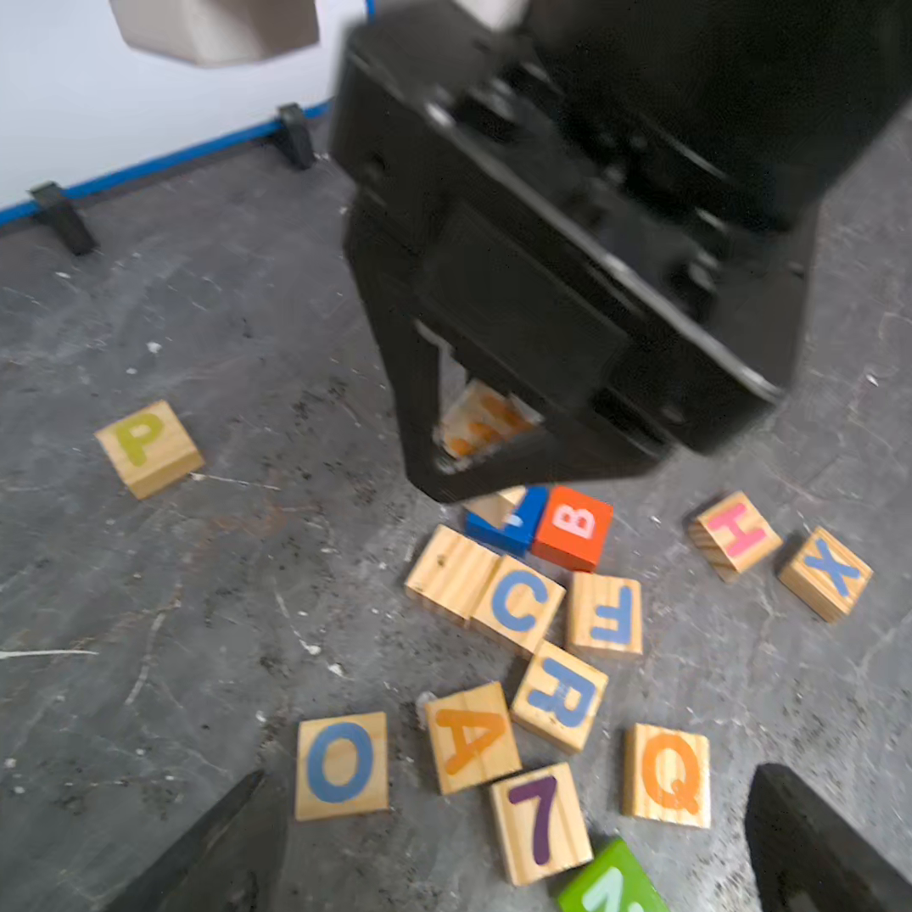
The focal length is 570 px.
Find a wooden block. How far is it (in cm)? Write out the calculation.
Position in the image: (153, 454)
Edge pixels: (130, 416), (171, 483)
Span in the image = √((171 - 130)² + (483 - 416)²) = 79 px
Real span ≈ 3.3 cm
Depth = focal length · real span / span in the image = 570 · 3.3 / 79 = 23.8 cm
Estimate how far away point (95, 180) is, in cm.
30.3
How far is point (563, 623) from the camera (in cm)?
24.7
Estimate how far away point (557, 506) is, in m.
0.259
